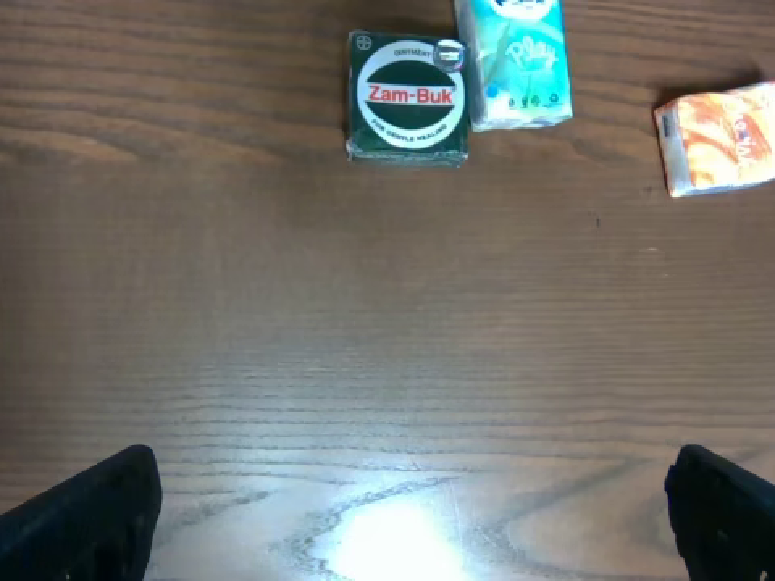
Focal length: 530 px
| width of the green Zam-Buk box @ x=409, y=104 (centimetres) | 6 |
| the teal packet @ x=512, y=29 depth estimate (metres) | 0.27 |
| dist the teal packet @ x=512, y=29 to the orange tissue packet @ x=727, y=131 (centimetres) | 13 |
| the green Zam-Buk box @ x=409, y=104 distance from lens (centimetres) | 27 |
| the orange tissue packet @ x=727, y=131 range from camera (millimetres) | 290 |
